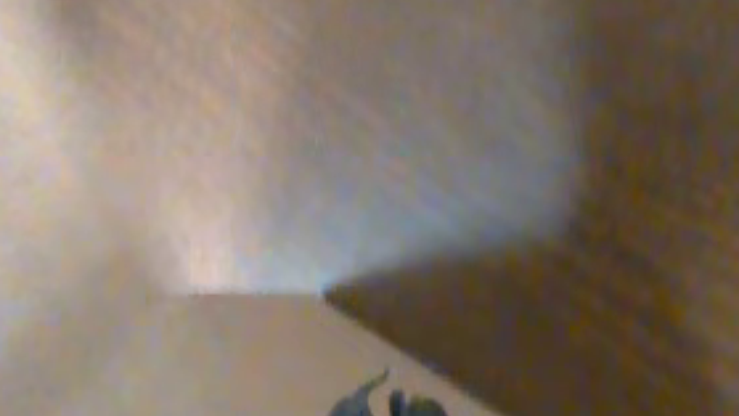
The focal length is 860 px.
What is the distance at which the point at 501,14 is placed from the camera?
0.827 ft

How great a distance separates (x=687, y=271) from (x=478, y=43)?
0.322ft

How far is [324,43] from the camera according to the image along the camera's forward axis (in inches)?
12.92

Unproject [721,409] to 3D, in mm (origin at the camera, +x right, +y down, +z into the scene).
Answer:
(77, 44, 191)

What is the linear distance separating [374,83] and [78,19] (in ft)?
1.150

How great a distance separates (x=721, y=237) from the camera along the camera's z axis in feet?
0.630

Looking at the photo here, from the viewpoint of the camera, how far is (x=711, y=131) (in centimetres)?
19.5

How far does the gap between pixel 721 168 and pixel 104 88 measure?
41.2 centimetres

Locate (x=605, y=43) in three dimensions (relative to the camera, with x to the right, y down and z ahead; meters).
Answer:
(0.062, -0.043, 0.220)

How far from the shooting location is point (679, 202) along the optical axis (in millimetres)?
201

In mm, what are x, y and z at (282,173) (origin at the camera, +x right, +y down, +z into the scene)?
(-35, -14, 347)

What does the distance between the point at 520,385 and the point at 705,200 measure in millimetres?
75

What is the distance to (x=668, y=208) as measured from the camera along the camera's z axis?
8.02 inches

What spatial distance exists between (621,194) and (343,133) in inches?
4.93

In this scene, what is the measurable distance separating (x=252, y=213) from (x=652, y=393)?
0.201m

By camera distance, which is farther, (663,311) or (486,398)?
(486,398)

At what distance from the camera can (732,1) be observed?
19.2cm

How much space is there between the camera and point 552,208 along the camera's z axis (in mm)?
233

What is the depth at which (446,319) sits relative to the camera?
26.4 cm
